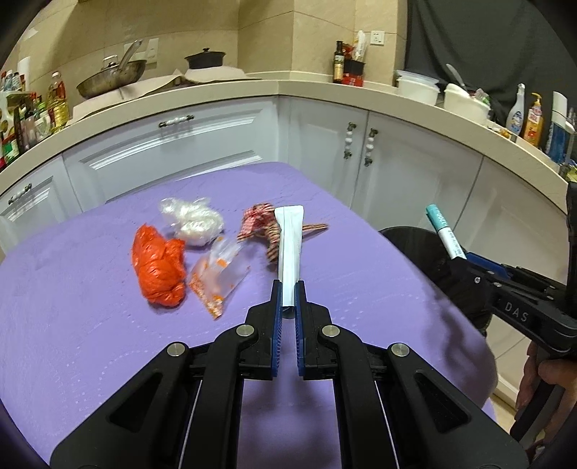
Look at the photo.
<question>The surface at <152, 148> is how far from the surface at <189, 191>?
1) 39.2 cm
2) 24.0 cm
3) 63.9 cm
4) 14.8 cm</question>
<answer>1)</answer>
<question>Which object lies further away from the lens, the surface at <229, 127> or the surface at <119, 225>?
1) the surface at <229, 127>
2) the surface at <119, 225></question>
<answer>1)</answer>
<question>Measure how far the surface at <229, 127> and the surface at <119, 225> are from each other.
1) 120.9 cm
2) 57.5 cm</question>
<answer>2)</answer>
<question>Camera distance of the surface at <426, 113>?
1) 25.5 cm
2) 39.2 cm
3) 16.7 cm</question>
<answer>2)</answer>
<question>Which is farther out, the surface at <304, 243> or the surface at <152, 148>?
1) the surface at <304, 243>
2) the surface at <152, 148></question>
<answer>2)</answer>
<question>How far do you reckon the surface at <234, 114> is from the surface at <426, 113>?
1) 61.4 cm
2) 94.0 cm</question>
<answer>1)</answer>
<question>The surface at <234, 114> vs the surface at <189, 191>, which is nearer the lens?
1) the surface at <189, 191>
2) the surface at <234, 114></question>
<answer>1)</answer>
